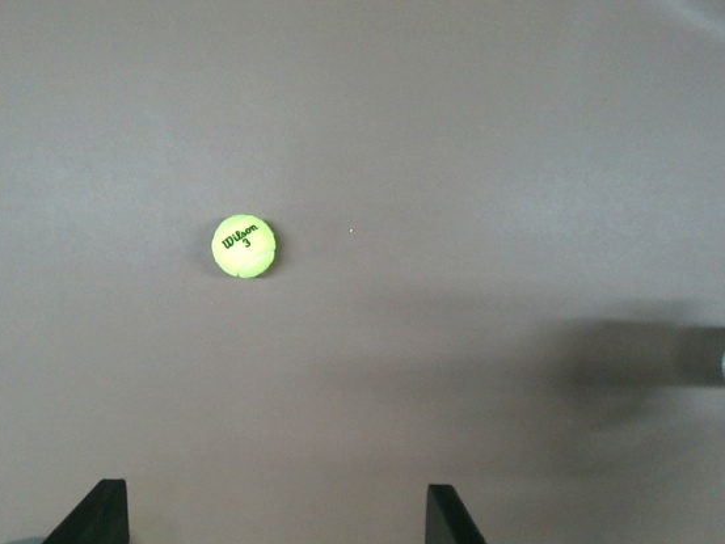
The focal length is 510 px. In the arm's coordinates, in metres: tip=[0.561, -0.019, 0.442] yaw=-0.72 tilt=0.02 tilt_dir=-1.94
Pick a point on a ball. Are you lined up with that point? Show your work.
Ball: pixel (243, 241)
Going straight down, the gripper lands at: (298, 331)
Offset right in the picture ≈ -0.054 m
Offset up in the picture ≈ 0.104 m
Picture right, in the arm's axes = (cos(yaw), sin(yaw)) = (cos(-0.72), sin(-0.72)) = (0.752, -0.659)
Picture up, in the arm's axes = (-sin(yaw), cos(yaw)) = (0.659, 0.752)
Move = offset right · picture right + offset up · picture up = -0.054 · (0.752, -0.659) + 0.104 · (0.659, 0.752) = (0.028, 0.114) m
Goal = tip + move = (0.561, -0.019) + (0.028, 0.114) = (0.589, 0.095) m
Length of the move = √(0.028² + 0.114²) = 0.117 m
Lined up (within 0.02 m)? 0.117 ≥ 0.02, so no
